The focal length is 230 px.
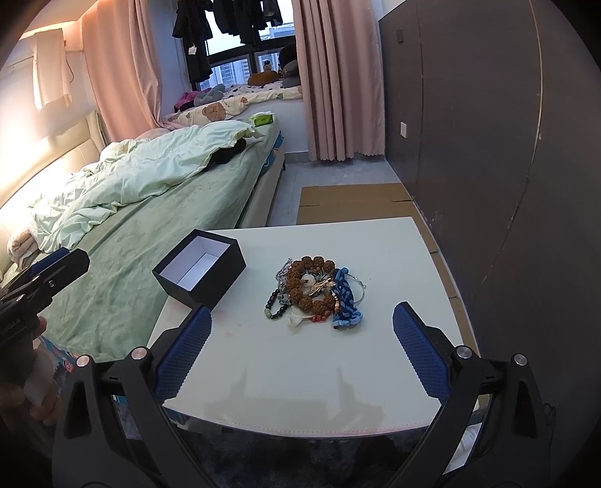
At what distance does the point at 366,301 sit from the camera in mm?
306

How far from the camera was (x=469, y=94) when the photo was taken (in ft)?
1.66

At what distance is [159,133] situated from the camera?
4.674ft

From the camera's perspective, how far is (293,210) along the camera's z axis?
1348mm

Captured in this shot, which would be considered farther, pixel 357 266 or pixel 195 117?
pixel 195 117

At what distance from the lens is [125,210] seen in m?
0.70

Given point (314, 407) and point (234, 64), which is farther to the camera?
point (234, 64)

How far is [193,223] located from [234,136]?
50.8 cm

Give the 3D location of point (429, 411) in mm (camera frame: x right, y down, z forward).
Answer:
(141, 187, 170)

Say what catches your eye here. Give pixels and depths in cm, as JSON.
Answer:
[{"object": "thick brown beads", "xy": [308, 282], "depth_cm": 32.1}]

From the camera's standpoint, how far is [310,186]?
1.55 meters

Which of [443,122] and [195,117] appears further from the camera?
[195,117]

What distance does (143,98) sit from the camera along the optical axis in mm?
1343

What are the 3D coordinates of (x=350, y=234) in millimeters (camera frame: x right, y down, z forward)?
(91, -11, 421)

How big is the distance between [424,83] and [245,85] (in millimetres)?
1974

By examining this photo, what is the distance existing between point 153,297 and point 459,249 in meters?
1.00

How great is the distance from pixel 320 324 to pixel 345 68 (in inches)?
64.45

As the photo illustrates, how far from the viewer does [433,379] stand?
0.06m
